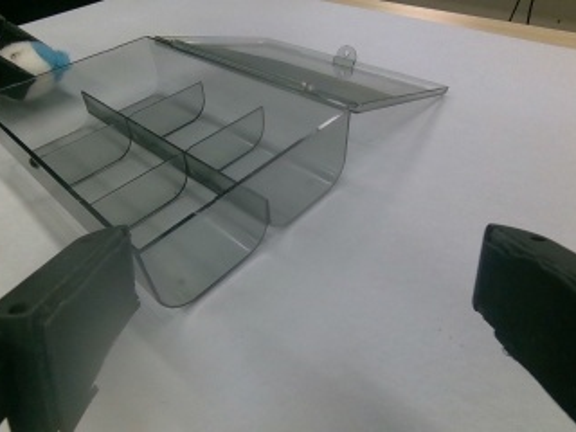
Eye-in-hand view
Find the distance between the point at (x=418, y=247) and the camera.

About 0.182 metres

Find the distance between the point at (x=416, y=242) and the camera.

About 0.185 metres

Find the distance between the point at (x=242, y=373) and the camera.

About 0.142 metres

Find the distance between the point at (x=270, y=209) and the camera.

About 0.176 metres

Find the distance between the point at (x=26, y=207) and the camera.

About 0.213 metres

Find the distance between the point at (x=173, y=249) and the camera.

About 0.138 metres

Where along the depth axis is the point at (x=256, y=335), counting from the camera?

About 0.153 metres

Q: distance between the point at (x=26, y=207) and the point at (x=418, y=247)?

About 0.211 metres

